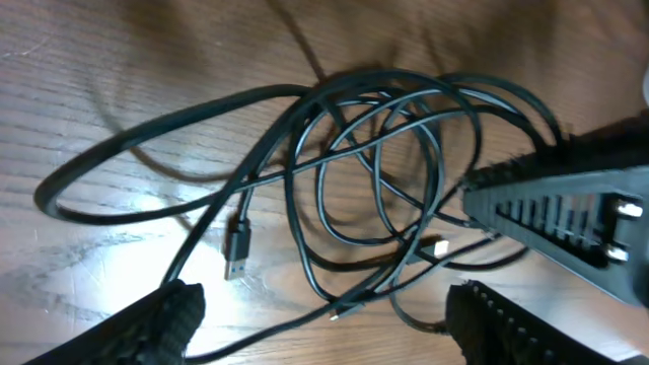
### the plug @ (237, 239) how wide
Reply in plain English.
1.5 cm, roughly.

